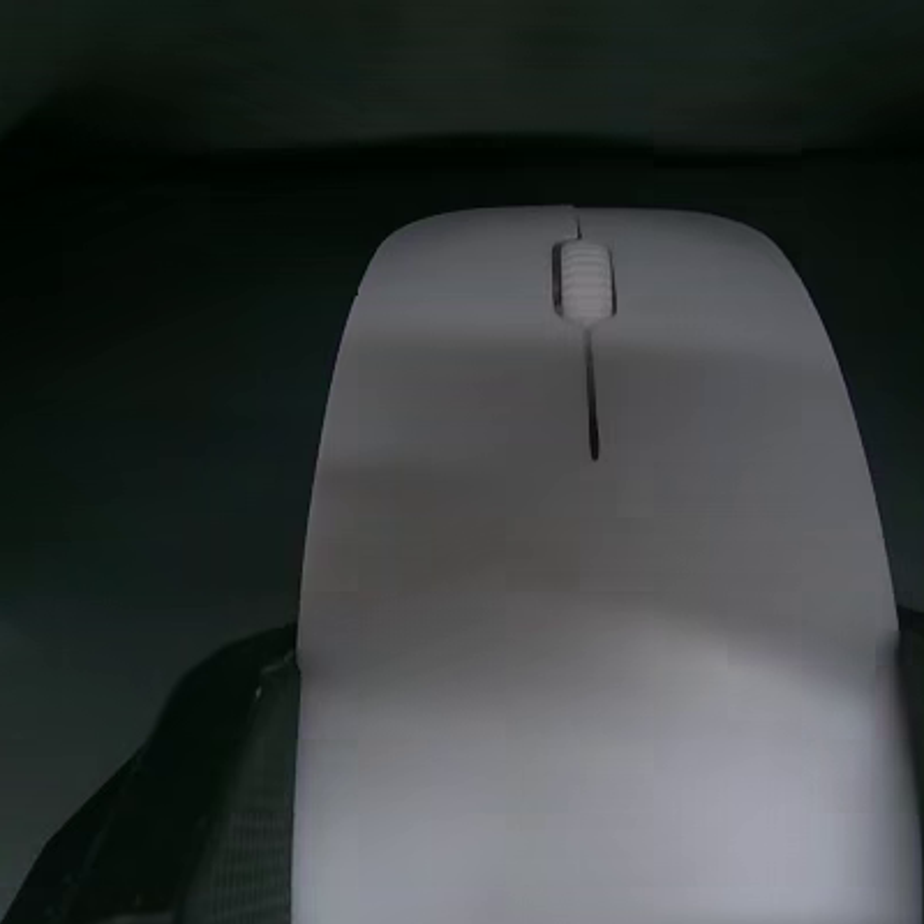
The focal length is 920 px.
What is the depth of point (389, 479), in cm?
8.6
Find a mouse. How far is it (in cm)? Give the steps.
Position in the image: (606, 867)
Edge pixels: (299, 657), (892, 657)
Size in the image = 892 − 299 = 593 px
Physical size ≈ 5.0 cm
Depth = focal length × physical size / size in the image = 920 × 5.0 / 593 = 7.8 cm
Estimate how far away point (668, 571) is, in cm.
8.0
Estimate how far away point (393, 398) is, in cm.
9.2
